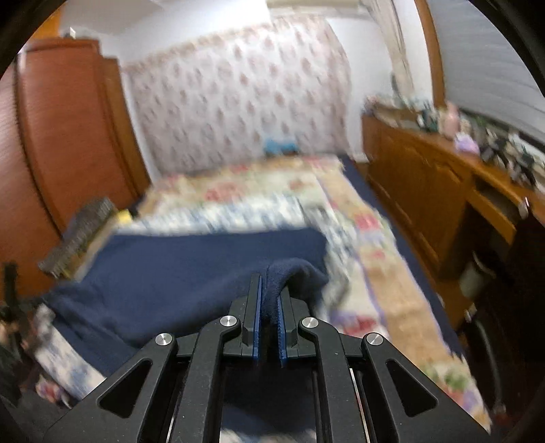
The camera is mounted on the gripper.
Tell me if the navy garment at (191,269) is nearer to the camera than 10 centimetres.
no
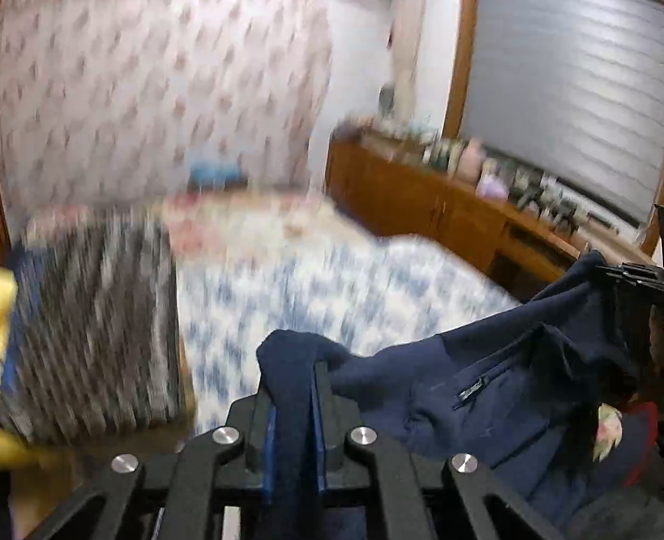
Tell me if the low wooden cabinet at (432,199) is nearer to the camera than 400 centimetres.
yes
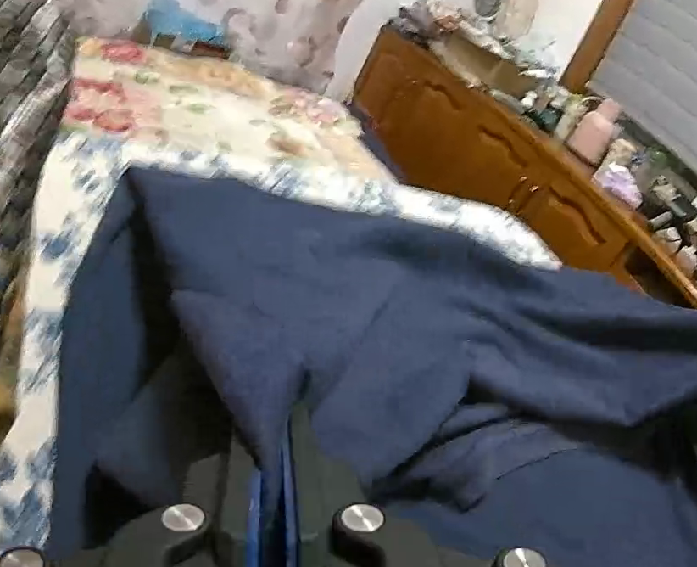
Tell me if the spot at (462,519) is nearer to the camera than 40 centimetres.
yes
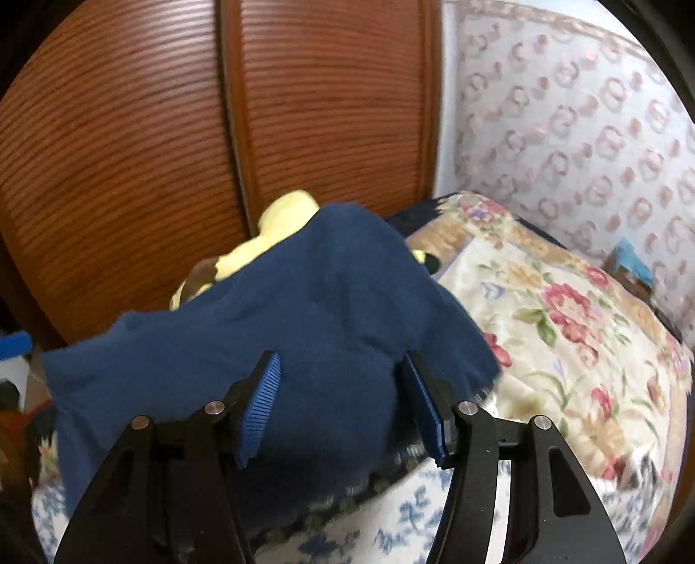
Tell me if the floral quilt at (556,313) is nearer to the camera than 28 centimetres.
no
